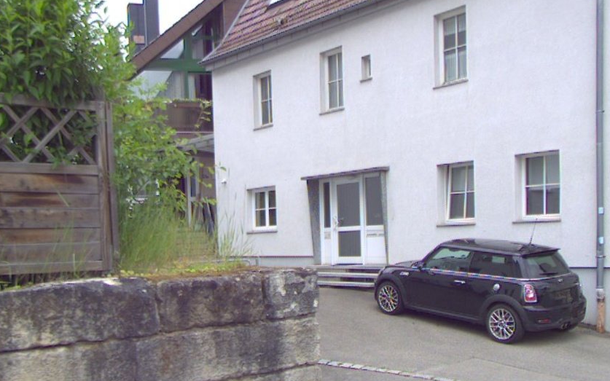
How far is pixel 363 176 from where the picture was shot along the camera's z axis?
17.1m

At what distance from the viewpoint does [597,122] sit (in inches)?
500

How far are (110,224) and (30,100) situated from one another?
0.85 meters

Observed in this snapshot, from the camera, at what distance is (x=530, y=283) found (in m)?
11.5

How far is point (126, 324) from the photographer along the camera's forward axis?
337 centimetres

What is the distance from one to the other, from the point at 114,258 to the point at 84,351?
1002 mm

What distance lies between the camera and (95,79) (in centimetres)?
383

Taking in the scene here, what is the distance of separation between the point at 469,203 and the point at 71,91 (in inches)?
454

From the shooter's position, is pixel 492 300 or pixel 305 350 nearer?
pixel 305 350

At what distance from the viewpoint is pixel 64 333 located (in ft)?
10.4

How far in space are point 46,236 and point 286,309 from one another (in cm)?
138

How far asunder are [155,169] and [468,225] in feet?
33.7

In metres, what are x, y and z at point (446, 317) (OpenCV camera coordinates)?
(2.43, 2.13, 12.76)

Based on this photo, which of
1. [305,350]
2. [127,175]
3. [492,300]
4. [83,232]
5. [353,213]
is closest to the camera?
[83,232]

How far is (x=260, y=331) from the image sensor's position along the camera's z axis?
12.9 ft

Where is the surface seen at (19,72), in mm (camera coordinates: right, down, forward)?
(-1485, -595, 3671)

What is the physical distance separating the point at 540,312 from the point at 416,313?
85.3 inches

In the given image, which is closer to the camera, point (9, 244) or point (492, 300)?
point (9, 244)

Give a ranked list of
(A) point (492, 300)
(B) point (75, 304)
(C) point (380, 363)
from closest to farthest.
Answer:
(B) point (75, 304) → (C) point (380, 363) → (A) point (492, 300)

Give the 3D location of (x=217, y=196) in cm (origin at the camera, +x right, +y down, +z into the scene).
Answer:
(-256, 17, 2075)

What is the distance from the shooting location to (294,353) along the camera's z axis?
4032 millimetres

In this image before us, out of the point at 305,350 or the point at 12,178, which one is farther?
the point at 305,350

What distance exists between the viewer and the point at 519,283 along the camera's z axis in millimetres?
11493
